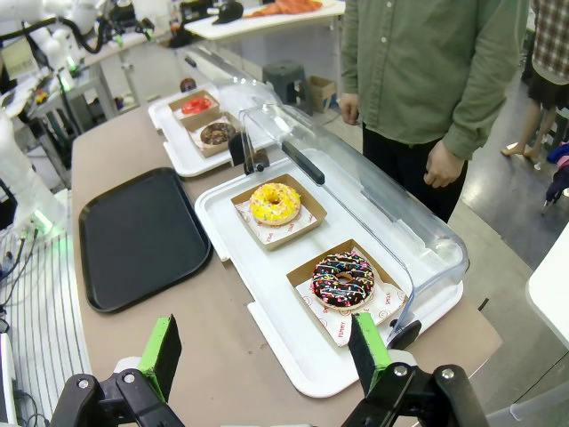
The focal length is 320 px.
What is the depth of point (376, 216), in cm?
39.0
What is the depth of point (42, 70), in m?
2.326
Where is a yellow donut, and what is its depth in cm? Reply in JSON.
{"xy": [276, 202], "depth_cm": 60.4}
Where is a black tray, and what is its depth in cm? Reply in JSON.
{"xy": [143, 237], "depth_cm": 61.0}
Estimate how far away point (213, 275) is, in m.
0.539
